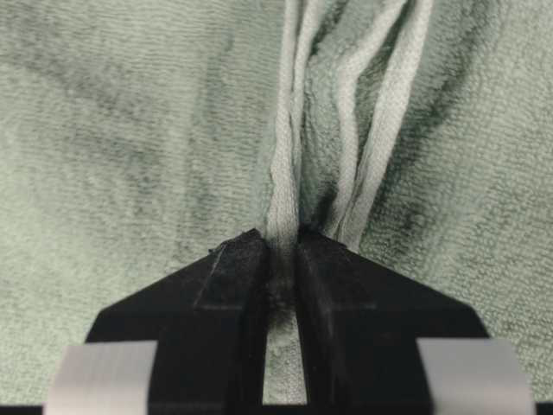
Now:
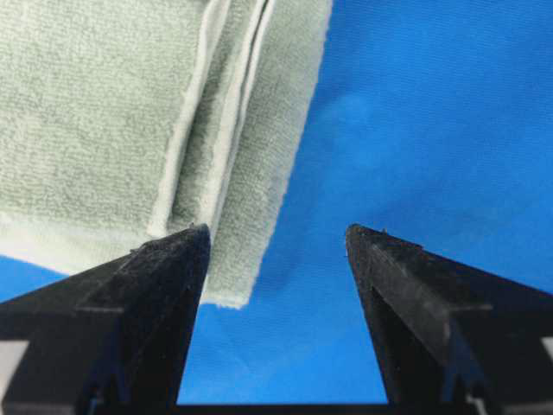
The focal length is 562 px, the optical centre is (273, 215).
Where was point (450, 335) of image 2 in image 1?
on the gripper
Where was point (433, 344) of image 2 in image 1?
on the gripper
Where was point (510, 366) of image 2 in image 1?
on the gripper
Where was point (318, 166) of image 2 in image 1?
out of view
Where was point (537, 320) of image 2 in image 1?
on the gripper
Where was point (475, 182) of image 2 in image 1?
out of view
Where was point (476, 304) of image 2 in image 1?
on the gripper
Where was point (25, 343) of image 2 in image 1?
on the gripper
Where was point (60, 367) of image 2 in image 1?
on the gripper
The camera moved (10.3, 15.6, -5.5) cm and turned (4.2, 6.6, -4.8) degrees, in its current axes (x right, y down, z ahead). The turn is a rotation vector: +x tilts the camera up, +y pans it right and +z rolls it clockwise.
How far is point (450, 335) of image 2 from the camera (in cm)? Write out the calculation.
Same point in image 1: it moves with the camera, so can't triangulate
Depth by eye ~ 8.9 cm
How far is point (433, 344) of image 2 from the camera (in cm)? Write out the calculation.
Same point in image 1: it moves with the camera, so can't triangulate
Depth by eye ~ 9.6 cm
